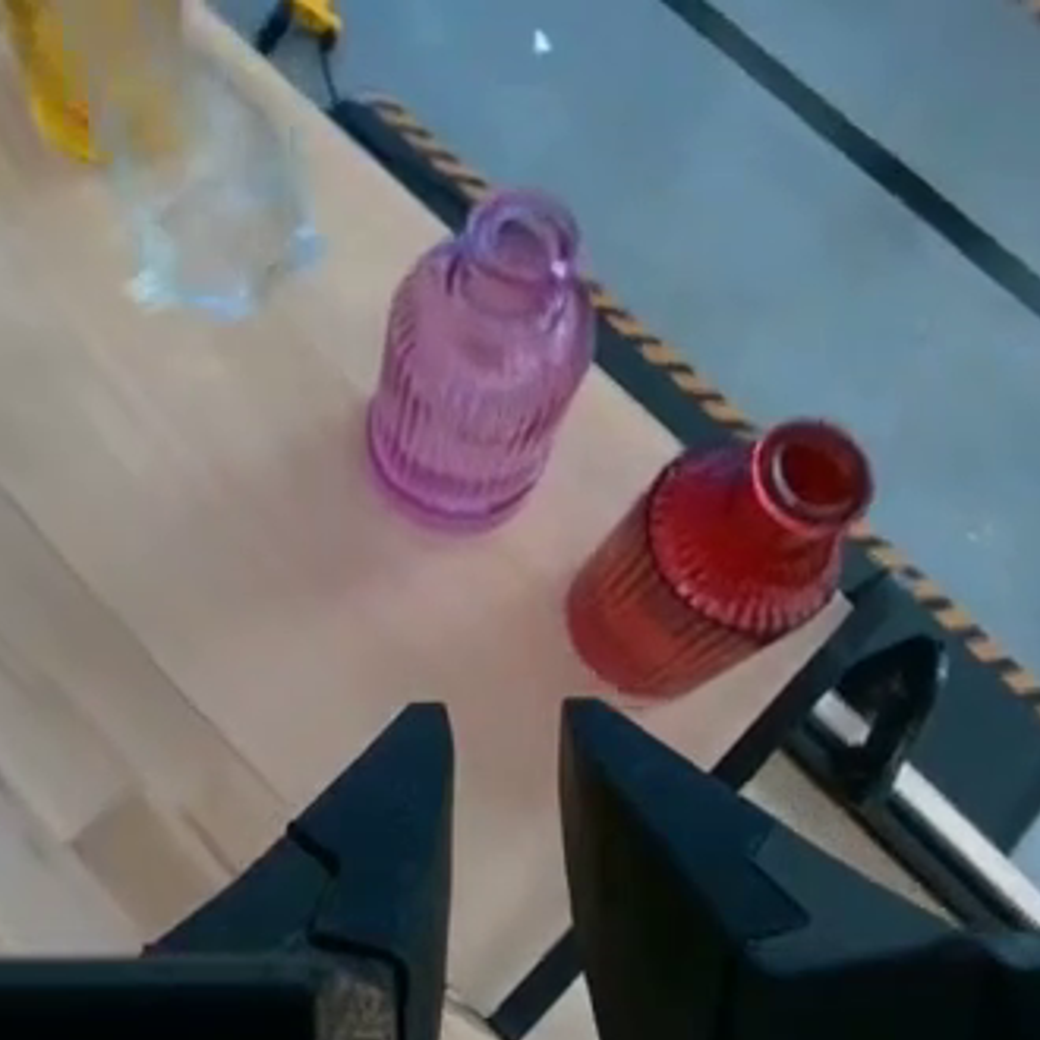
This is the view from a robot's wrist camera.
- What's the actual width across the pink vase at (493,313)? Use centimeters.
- ~5.7cm
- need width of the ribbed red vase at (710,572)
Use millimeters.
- ~55mm
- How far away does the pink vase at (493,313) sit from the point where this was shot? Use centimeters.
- ~26.6cm
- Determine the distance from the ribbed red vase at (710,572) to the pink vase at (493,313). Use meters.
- ~0.088m
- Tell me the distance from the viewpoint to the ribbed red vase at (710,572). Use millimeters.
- ~267mm
